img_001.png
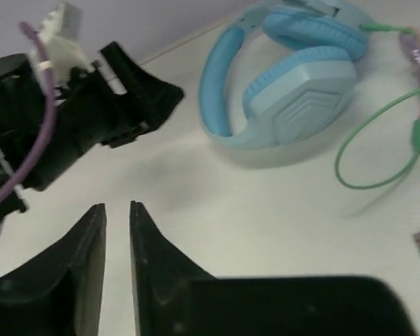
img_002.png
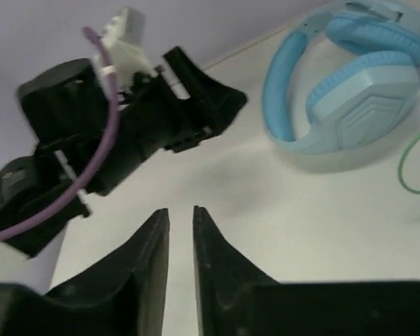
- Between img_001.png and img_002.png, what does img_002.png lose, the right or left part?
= right
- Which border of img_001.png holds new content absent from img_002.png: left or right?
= right
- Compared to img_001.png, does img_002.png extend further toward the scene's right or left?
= left
